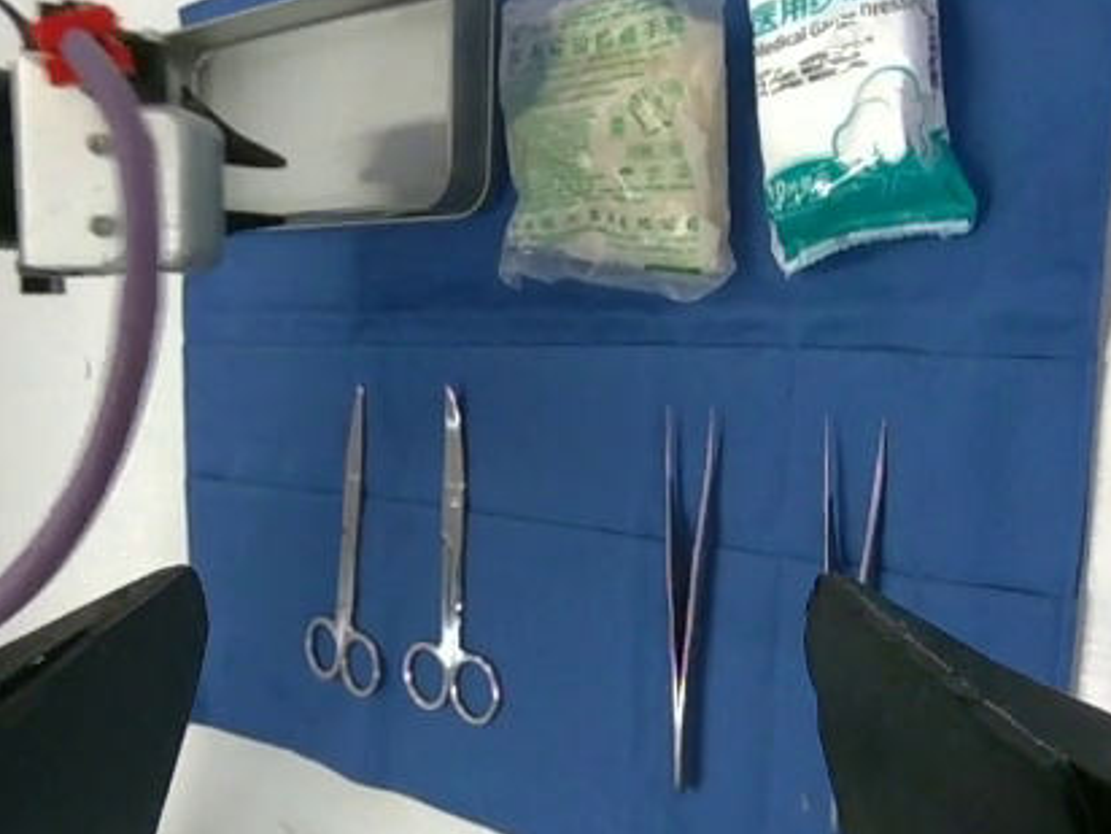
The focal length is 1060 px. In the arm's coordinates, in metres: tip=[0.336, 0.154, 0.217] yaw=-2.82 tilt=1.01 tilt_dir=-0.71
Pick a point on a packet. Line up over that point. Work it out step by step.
Packet: at (858, 165)
Going straight down, the gripper lands at: (968, 497)
Gap right in the picture ≈ -0.024 m
Gap up in the picture ≈ 0.093 m
Picture right, in the arm's axes = (cos(yaw), sin(yaw)) = (cos(-2.82), sin(-2.82)) = (-0.949, -0.316)
Picture up, in the arm's axes = (-sin(yaw), cos(yaw)) = (0.316, -0.949)
Move = gap right * picture right + gap up * picture up = -0.024 * (-0.949, -0.316) + 0.093 * (0.316, -0.949) = (0.052, -0.081) m
Target = tip + move = (0.336, 0.154) + (0.052, -0.081) = (0.388, 0.073) m
Length of the move = sqrt(0.052^2 + (-0.081)^2) = 0.096 m
Lined up already (within 0.02 m)? 0.096 >= 0.02, so no
